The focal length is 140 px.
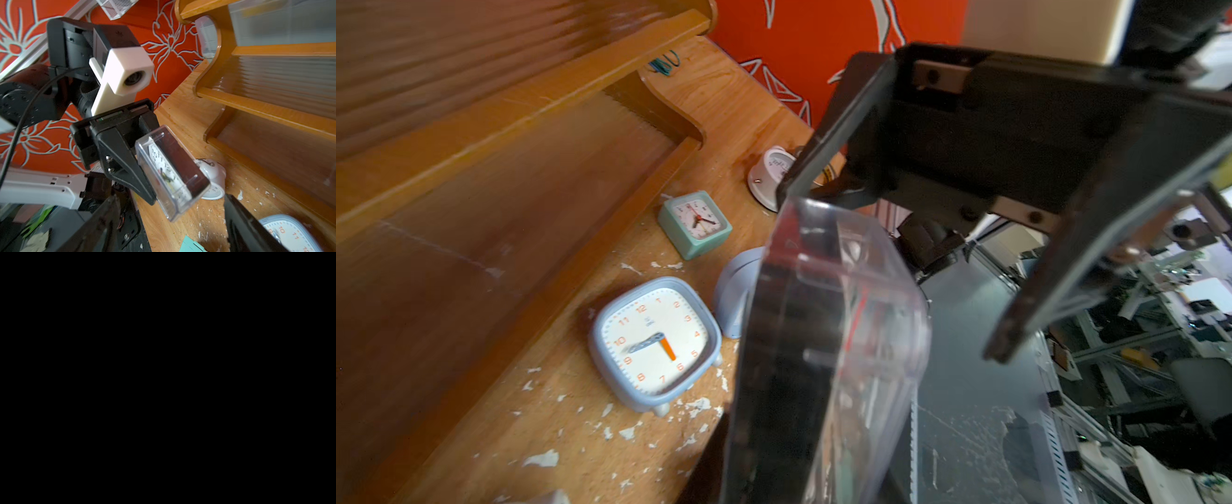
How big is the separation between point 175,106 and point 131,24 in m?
0.341

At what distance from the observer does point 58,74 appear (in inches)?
7.77

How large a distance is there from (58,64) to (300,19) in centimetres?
41.1

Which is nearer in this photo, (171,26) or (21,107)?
(21,107)

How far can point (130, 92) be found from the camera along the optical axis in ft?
0.472

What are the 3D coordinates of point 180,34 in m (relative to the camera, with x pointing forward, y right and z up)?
(0.642, 0.055, 0.395)

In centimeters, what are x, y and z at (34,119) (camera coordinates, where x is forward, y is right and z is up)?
(21.1, -19.5, 0.8)

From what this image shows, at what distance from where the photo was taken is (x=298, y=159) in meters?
0.275

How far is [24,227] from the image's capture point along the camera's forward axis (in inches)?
27.40

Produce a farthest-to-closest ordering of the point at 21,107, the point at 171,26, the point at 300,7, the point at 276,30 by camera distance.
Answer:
the point at 171,26
the point at 276,30
the point at 300,7
the point at 21,107

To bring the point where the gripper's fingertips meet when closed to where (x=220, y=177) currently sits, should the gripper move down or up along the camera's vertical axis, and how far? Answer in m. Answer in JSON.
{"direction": "down", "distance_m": 0.044}

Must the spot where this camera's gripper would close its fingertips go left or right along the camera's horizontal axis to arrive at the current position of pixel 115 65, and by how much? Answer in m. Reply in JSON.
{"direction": "left", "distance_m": 0.048}

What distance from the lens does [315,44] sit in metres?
0.212

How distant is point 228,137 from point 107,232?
0.364m

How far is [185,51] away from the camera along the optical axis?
2.264 feet

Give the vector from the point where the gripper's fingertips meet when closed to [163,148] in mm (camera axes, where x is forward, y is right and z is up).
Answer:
(22, -7, 32)

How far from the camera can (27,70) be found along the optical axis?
197 millimetres

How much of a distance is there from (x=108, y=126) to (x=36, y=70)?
0.470 ft

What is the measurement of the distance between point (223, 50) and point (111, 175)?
317 mm

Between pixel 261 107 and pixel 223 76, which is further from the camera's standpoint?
pixel 223 76

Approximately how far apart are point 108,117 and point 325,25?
1.231ft

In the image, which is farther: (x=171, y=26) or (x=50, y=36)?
(x=171, y=26)

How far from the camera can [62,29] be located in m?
0.178

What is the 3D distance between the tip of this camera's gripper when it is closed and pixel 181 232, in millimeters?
289

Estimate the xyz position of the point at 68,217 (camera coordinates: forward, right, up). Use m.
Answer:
(0.577, -0.396, -0.342)

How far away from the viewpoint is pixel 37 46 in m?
0.438

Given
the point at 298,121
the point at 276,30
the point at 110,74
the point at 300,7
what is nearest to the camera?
the point at 110,74
